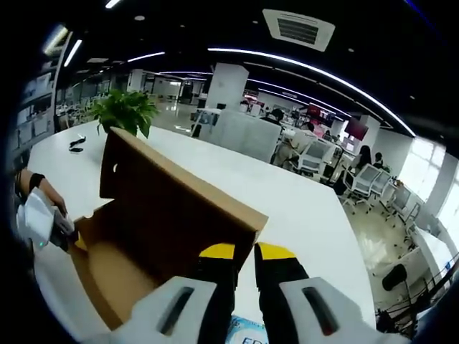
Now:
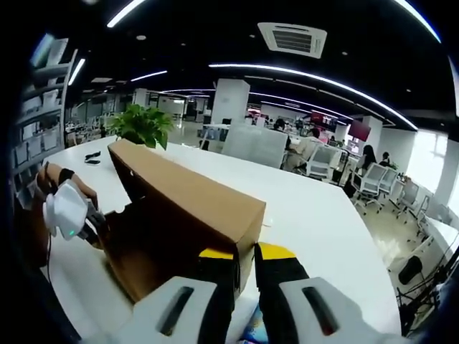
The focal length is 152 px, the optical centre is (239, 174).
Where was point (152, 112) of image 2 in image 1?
[136, 97]
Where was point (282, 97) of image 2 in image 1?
[280, 86]
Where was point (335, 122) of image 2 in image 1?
[332, 117]
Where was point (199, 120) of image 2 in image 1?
[194, 102]
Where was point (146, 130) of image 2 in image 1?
[128, 117]
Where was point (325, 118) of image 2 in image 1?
[322, 112]
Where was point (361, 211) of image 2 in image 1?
[350, 211]
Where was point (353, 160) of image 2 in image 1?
[347, 157]
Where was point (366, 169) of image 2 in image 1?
[360, 169]
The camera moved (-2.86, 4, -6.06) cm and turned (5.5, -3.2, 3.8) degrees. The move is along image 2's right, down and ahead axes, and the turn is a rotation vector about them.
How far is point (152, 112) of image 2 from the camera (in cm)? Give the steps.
Match in image 1: (136, 97)
Lens distortion: too large to triangulate
Depth ≈ 61.5 cm
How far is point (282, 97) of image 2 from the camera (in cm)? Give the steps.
Match in image 1: (280, 86)
Lens distortion: too large to triangulate
Depth ≈ 506.7 cm
